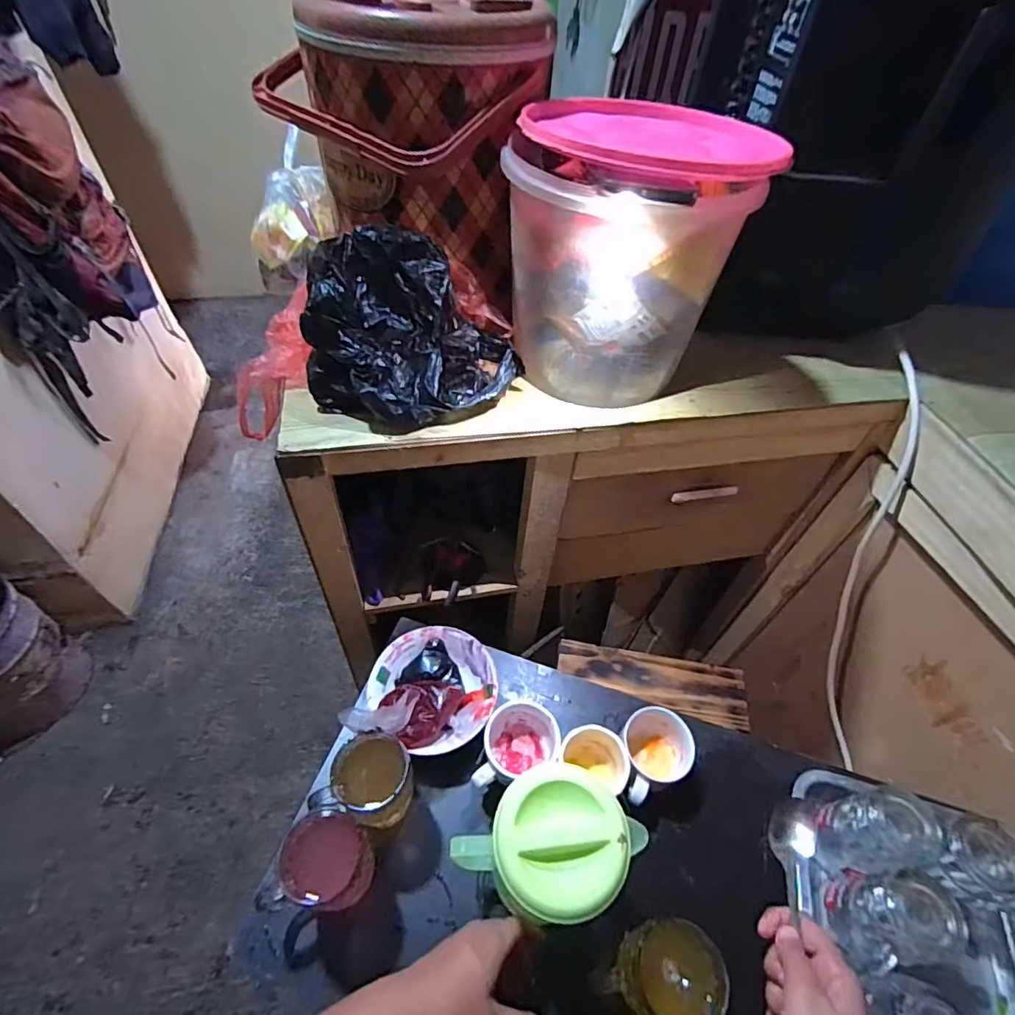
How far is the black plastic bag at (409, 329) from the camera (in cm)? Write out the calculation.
Edges: (301, 335), (509, 335)
Actual size ≈ 22.7 cm
Size in pixels = 509 − 301 = 208 px
Focal length ≈ 530 px
Distance = focal length × actual size ÷ size in pixels = 530 × 22.7 ÷ 208 = 57.8 cm
